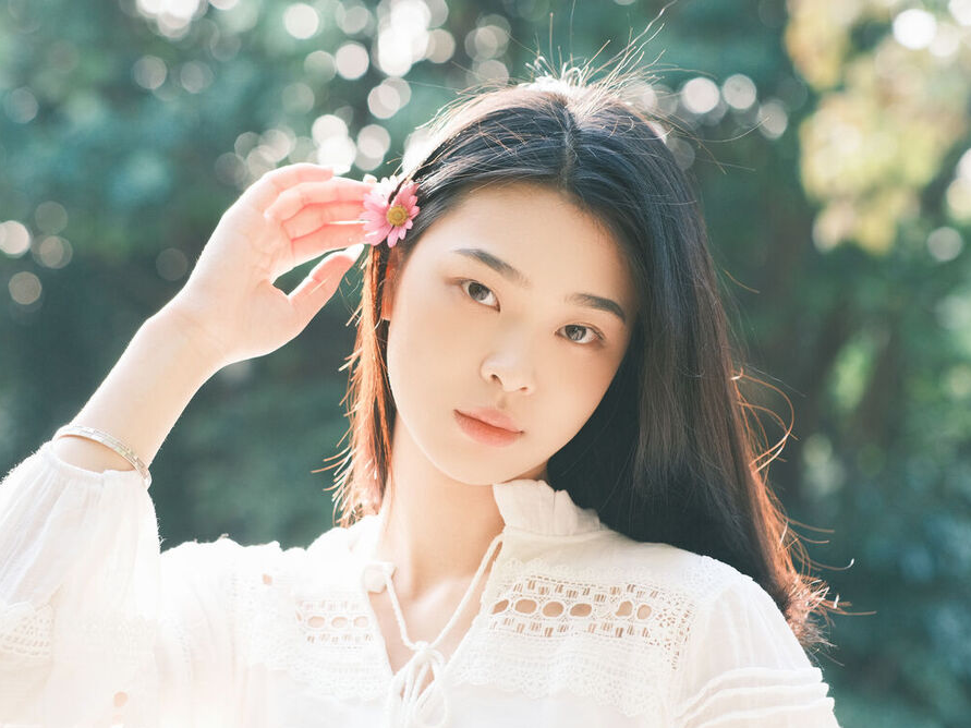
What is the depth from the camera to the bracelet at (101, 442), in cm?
145.0
